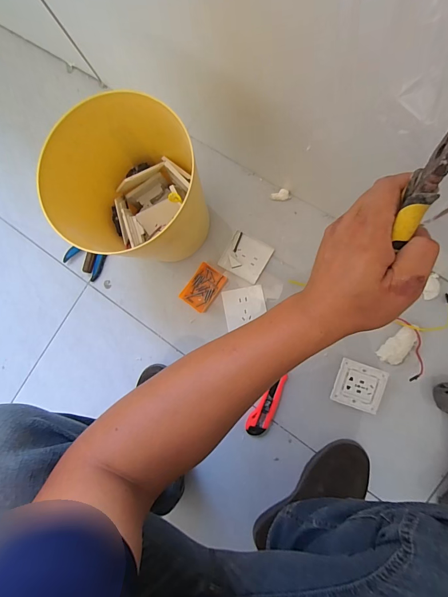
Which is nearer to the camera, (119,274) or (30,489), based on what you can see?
(30,489)

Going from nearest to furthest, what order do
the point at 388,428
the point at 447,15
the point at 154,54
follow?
the point at 447,15
the point at 154,54
the point at 388,428

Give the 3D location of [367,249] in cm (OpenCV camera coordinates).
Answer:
(10.6, -3.7, 24.6)

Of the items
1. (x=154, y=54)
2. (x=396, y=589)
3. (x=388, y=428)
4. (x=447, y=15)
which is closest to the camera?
(x=447, y=15)

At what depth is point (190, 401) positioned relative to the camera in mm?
265

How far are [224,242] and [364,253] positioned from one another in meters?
0.46

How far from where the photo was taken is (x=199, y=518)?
656 millimetres

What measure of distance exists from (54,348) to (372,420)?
2.312ft

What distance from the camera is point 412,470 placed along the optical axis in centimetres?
63.3

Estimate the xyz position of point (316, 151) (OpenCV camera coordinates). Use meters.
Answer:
(0.187, -0.301, 0.657)

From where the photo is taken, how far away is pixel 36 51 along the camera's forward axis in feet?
2.47

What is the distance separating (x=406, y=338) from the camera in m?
0.63

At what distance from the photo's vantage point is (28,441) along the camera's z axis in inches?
11.30

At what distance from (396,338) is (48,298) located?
759 mm

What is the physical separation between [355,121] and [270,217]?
8.97 inches

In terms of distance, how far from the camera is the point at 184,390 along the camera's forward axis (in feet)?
0.88

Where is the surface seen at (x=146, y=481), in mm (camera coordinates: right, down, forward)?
(-64, 149, 265)

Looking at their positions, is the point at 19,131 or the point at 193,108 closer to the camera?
the point at 193,108

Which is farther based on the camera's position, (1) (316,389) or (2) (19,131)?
(2) (19,131)

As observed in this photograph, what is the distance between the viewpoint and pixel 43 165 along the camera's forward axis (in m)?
0.44

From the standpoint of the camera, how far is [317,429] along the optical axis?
663 mm

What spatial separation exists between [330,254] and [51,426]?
0.31m

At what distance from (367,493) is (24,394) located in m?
0.76
